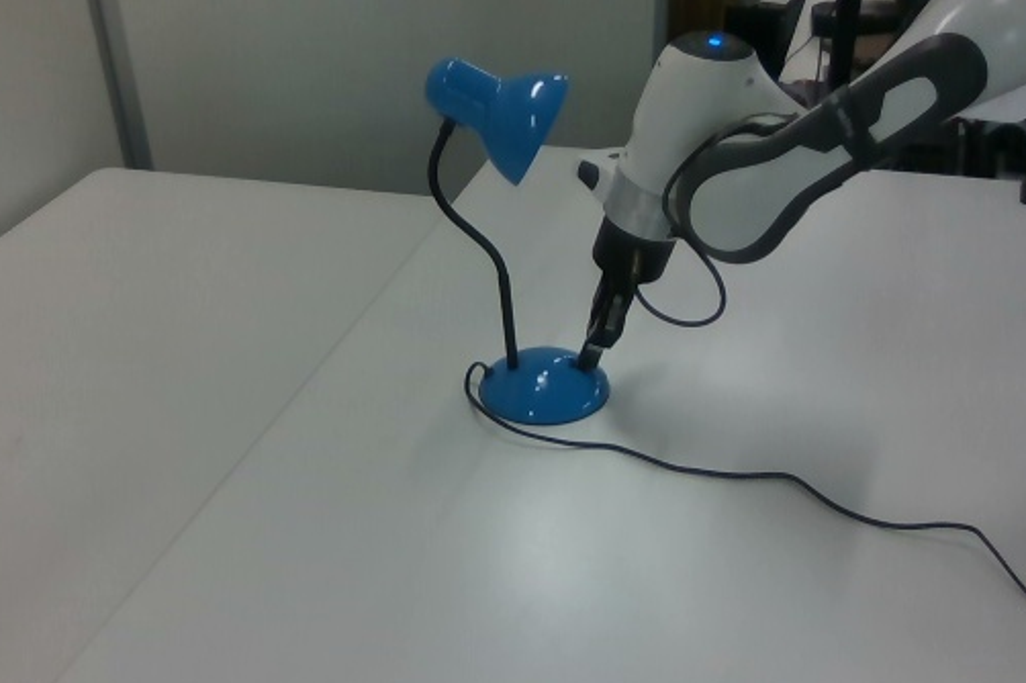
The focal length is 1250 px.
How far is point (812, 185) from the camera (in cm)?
99.0
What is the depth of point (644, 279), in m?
1.21
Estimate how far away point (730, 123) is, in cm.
109.2
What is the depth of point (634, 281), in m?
1.21
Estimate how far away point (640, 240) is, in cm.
120.9
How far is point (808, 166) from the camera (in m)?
0.98
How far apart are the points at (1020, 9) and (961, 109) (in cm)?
7.7
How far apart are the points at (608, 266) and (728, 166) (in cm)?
21.5
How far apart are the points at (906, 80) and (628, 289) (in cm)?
34.6
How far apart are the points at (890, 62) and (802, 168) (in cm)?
9.8
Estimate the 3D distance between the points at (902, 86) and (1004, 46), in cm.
7.4
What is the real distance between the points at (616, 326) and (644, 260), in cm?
6.9
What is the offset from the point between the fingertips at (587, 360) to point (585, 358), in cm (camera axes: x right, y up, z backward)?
-0.4, 0.0, 1.8
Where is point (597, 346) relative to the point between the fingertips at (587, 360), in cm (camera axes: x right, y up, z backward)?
0.7, 1.2, 2.8
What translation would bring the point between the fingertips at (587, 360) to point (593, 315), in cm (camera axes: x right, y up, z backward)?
-0.1, 4.0, 5.8
